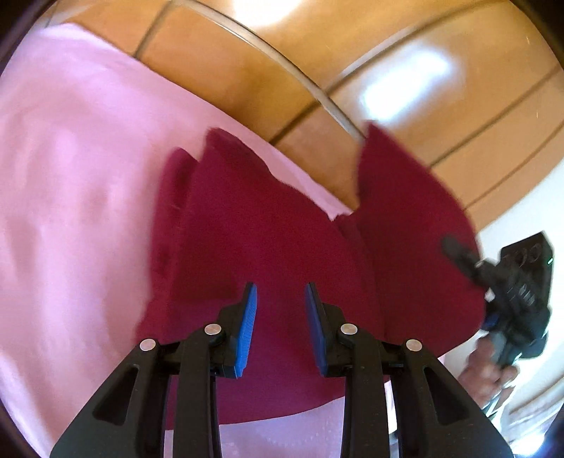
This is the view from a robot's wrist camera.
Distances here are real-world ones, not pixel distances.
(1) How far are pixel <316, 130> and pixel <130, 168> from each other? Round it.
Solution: 42 cm.
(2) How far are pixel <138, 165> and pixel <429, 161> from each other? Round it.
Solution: 70 cm.
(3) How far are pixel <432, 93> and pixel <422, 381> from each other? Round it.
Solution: 60 cm.
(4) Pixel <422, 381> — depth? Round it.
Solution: 5 cm.
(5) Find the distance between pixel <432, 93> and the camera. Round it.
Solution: 36 cm.
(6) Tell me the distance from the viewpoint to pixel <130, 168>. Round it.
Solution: 17 cm.
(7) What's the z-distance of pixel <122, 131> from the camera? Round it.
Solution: 18 cm.
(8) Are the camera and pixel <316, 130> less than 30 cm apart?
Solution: No.
